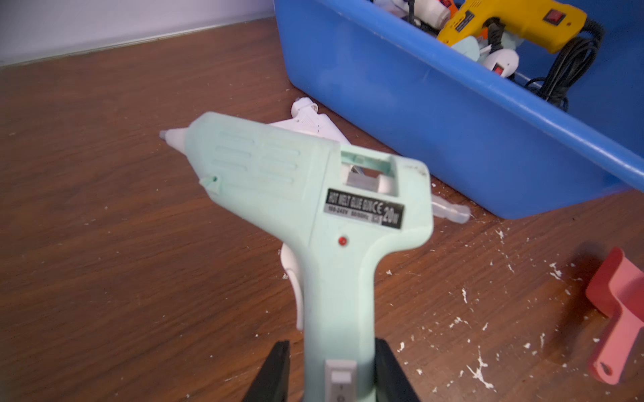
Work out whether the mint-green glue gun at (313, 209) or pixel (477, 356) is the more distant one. pixel (477, 356)
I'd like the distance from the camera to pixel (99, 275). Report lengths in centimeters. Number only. 20.4
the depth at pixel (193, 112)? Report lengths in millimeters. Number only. 280
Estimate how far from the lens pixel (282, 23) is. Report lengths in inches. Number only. 8.9
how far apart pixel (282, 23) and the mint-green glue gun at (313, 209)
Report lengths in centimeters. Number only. 23.0
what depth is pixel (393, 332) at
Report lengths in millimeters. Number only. 212
